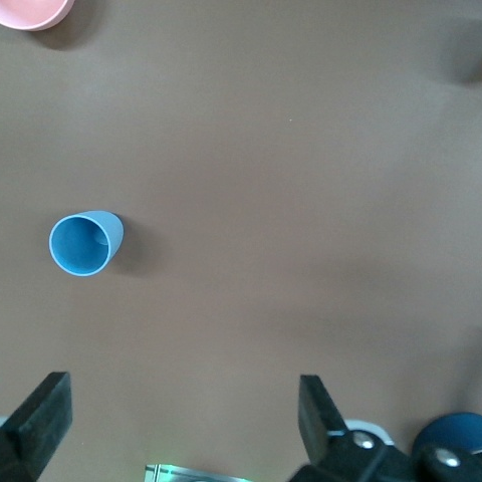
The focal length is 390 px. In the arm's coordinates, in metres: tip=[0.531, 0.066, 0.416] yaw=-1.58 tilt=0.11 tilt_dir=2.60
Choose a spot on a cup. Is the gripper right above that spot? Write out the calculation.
Cup: at (85, 238)
Going straight down, the gripper lands at: (219, 224)
Error right in the picture ≈ -0.193 m
Error up in the picture ≈ -0.017 m
Picture right, in the arm's axes = (cos(yaw), sin(yaw)) = (cos(-1.58), sin(-1.58)) = (-0.009, -1.000)
Picture up, in the arm's axes = (-sin(yaw), cos(yaw)) = (1.000, -0.009)
Move = error right * picture right + error up * picture up = -0.193 * (-0.009, -1.000) + (-0.017) * (1.000, -0.009) = (-0.015, 0.193) m
New position = tip + move = (0.531, 0.066) + (-0.015, 0.193) = (0.516, 0.259) m
Distance to move = sqrt((-0.015)^2 + 0.193^2) = 0.194 m
Lined up (within 0.02 m)? 0.194 >= 0.02, so no
